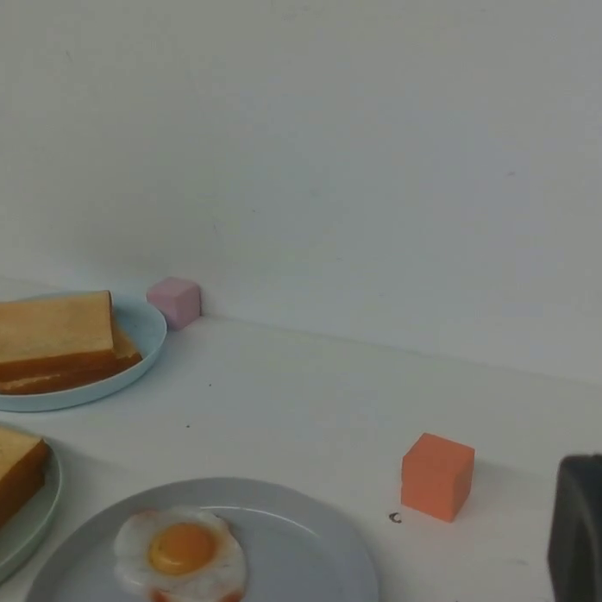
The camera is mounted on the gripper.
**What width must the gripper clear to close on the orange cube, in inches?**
The orange cube has a width of 1.8 inches.

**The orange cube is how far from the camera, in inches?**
The orange cube sits 18.9 inches from the camera.

